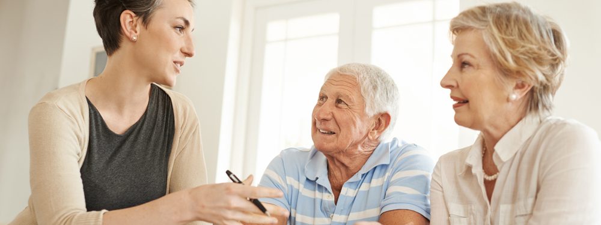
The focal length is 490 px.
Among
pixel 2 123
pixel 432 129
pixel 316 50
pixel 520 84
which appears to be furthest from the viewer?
pixel 2 123

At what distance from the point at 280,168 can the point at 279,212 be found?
588 mm

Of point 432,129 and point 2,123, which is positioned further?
point 2,123

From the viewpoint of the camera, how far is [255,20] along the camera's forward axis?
3541mm

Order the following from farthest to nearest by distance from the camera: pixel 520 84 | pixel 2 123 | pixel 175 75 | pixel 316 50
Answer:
pixel 2 123 → pixel 316 50 → pixel 175 75 → pixel 520 84

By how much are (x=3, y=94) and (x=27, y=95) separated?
322mm

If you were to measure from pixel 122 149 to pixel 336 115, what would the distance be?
0.72 metres

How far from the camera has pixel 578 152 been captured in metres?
1.11

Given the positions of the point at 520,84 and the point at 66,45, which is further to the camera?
the point at 66,45

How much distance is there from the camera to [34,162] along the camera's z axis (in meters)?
1.35

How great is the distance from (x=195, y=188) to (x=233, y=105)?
2.27m

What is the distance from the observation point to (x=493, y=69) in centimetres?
126

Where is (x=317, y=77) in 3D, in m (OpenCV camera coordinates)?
(0.11, -0.23, 3.23)

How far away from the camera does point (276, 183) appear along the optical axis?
67.7 inches

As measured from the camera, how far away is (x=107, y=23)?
1620 millimetres

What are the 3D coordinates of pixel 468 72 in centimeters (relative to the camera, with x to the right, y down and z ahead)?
(44, -10, 130)

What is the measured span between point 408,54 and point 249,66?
3.86 ft

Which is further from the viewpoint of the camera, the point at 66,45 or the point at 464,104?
the point at 66,45

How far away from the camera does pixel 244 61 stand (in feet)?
11.4

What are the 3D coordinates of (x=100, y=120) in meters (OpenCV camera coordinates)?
(-0.62, 0.02, 1.53)

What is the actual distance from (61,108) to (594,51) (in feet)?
7.30

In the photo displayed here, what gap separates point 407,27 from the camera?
2922 millimetres

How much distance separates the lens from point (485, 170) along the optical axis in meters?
1.38
